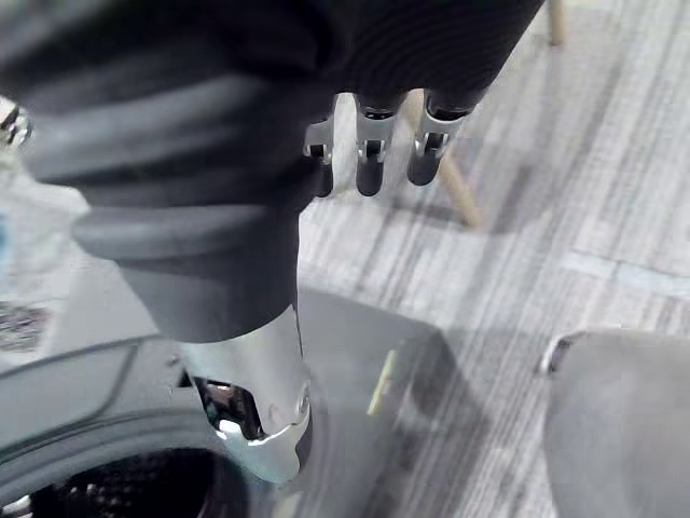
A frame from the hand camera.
- Seen from the camera, which is farther off, pixel column 321, row 149 or pixel column 456, row 474?
- Measured from the camera, the farther of pixel column 321, row 149 and pixel column 456, row 474 is pixel column 456, row 474.
- Work out how far pixel column 127, row 277 is from the camera's viewpoint. No need to be exact.
- From the lens, pixel column 127, row 277 is about 6 centimetres away.
- camera to pixel column 116, row 394 distance pls
No need to be exact.
- Relative to the camera, pixel column 116, row 394 sits at a depth of 23 centimetres.
- Would you say pixel column 623, row 162 or pixel column 138, row 139 is farther from the camera?
- Of the pair pixel column 623, row 162 and pixel column 138, row 139, the one farther out is pixel column 623, row 162.
- How far does the camera sit from pixel column 554, row 130? No need to be exact.
- The scene depth at pixel column 554, row 130 is 59 centimetres.
- I'd like to know the distance between pixel column 456, row 474 and pixel column 554, row 130. No need to be exact.
- Straight-line distance, pixel column 456, row 474 to pixel column 554, row 130: 62 centimetres.
